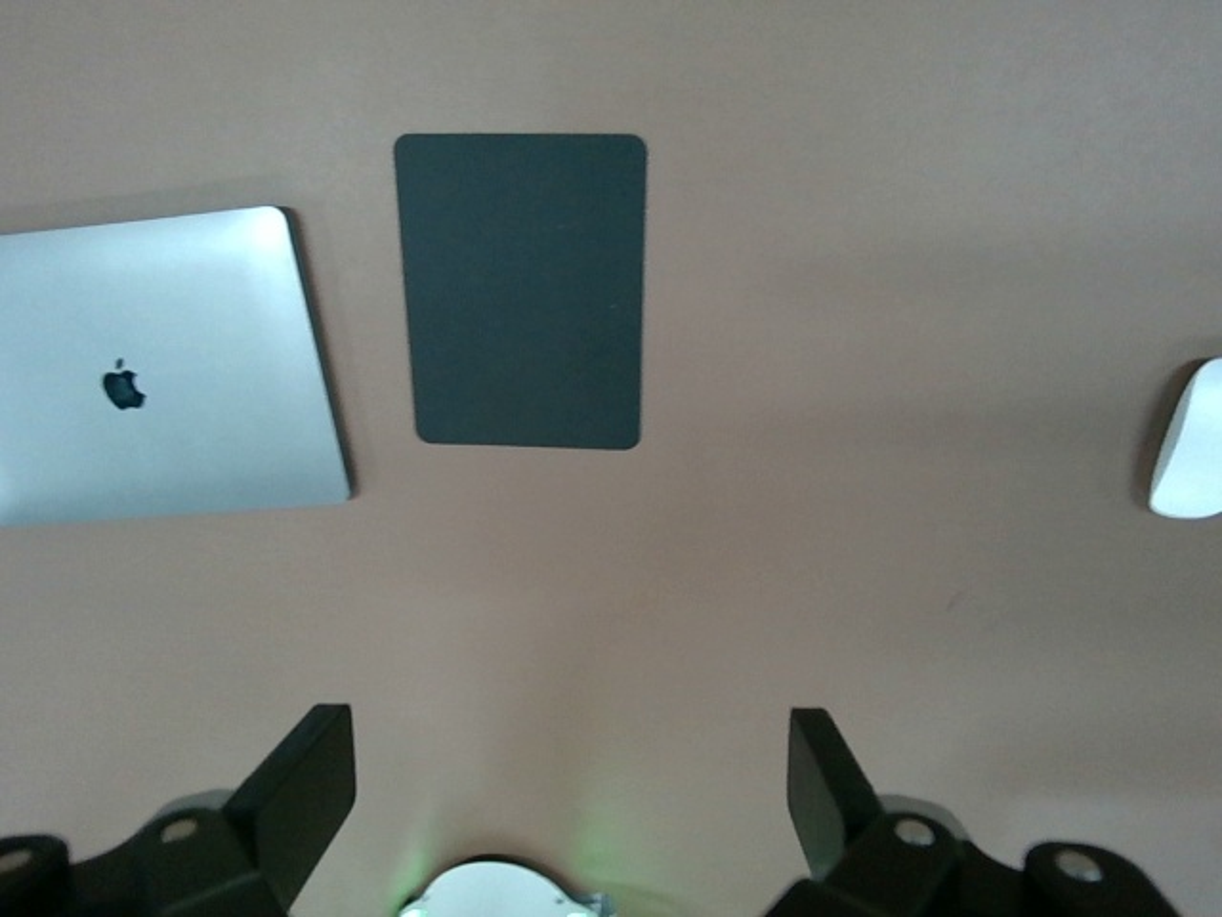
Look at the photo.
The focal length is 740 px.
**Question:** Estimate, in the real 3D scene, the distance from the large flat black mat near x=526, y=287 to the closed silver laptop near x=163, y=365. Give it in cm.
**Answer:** Around 26.9 cm.

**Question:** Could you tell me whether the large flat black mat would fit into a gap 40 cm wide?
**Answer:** yes

